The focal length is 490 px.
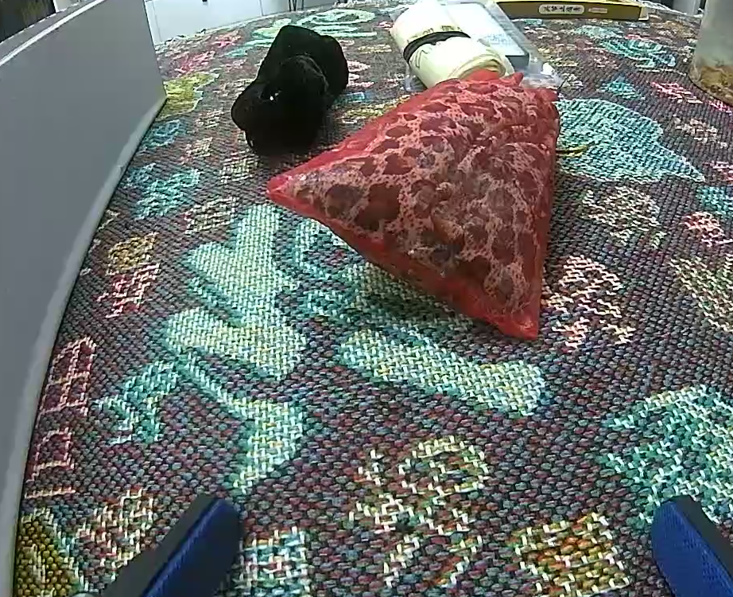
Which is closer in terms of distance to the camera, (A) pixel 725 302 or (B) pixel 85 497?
(B) pixel 85 497

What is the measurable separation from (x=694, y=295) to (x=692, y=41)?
0.418m

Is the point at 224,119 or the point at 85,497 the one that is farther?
the point at 224,119

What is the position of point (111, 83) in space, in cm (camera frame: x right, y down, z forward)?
(-14.9, -12.6, 23.6)

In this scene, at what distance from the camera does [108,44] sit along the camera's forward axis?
0.742ft

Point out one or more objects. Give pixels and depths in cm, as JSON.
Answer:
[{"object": "red pouch", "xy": [444, 194], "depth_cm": 13.4}, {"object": "woven patterned table", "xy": [436, 449], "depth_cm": 11.9}]

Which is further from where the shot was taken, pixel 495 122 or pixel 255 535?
pixel 495 122

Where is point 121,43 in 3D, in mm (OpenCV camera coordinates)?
(-155, -158, 245)

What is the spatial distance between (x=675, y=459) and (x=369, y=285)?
4.24 inches

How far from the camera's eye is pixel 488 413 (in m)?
0.123

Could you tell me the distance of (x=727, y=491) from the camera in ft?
0.311

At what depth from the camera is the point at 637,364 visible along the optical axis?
0.127m

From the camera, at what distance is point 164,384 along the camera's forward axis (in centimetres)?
14.3

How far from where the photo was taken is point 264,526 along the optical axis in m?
0.108

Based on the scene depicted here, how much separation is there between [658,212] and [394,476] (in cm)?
15.3

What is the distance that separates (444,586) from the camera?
0.093 metres

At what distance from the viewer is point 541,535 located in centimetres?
9.8

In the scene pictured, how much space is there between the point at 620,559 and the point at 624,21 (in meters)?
0.528
